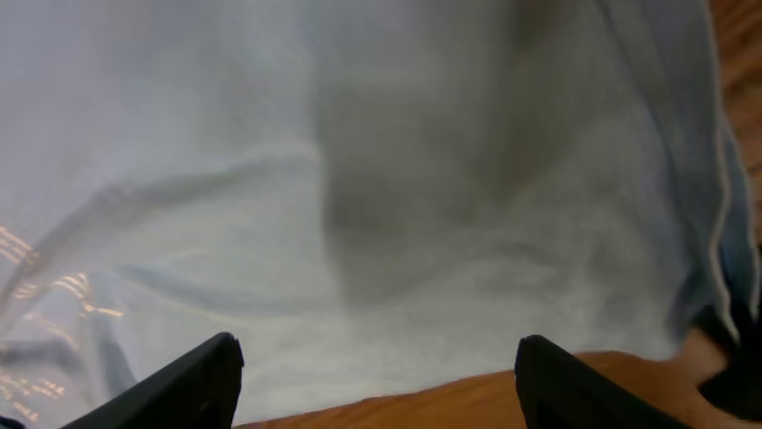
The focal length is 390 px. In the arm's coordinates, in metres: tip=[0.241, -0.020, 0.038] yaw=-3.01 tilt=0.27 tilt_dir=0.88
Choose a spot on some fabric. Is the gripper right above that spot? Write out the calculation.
Fabric: pixel (356, 179)
Where the gripper would land: (405, 234)
Error right in the image ≈ -0.016 m
Error up in the image ≈ 0.020 m
Image right, in the arm's axes = (cos(yaw), sin(yaw)) = (cos(-3.01), sin(-3.01)) = (-0.991, -0.131)
Image up, in the arm's axes = (-sin(yaw), cos(yaw)) = (0.131, -0.991)
Move = error right · image right + error up · image up = -0.016 · (-0.991, -0.131) + 0.020 · (0.131, -0.991) = (0.018, -0.018) m
New position = tip + move = (0.241, -0.020) + (0.018, -0.018) = (0.259, -0.038) m
Length of the move = √(0.018² + (-0.018)²) = 0.025 m
Lined up (within 0.02 m)? 0.025 ≥ 0.02, so no
